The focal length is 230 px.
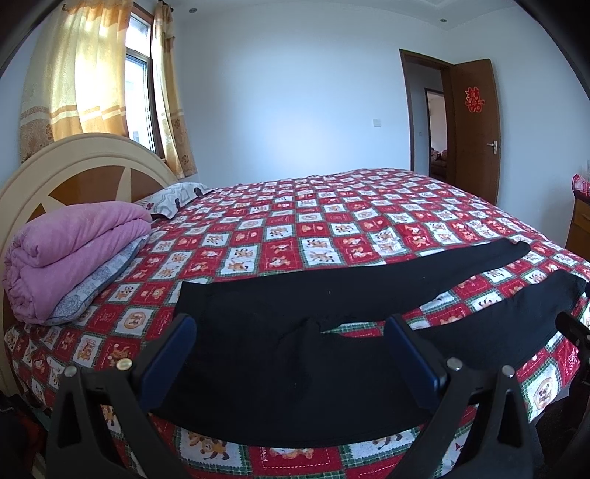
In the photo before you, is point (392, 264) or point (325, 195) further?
point (325, 195)

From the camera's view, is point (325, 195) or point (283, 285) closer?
point (283, 285)

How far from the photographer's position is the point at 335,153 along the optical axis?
2272 millimetres

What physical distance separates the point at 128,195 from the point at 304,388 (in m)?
1.344

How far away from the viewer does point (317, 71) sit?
182.8 cm

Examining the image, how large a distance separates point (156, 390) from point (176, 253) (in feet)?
2.025

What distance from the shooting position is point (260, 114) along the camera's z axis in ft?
6.677

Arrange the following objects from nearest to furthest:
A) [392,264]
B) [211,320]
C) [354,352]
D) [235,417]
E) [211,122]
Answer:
[235,417], [354,352], [211,320], [392,264], [211,122]

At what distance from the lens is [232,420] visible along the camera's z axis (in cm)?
19.0

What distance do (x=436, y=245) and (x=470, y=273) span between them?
0.480ft

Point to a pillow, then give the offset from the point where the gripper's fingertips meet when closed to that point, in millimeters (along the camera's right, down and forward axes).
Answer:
(173, 193), offset (-605, -335, 917)

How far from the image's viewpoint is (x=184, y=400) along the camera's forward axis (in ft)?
0.675

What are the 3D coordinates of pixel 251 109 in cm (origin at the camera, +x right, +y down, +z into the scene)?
(-38.5, -148.7, 200.1)

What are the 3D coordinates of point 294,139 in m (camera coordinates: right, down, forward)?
(0.064, -1.187, 2.187)

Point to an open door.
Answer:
(475, 125)

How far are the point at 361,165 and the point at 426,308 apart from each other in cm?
236.4

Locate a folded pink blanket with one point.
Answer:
(70, 251)

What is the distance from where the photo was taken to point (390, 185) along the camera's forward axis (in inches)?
43.33

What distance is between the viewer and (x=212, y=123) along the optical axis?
203.2 cm

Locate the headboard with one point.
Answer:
[74, 162]

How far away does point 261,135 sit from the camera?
214.5 centimetres
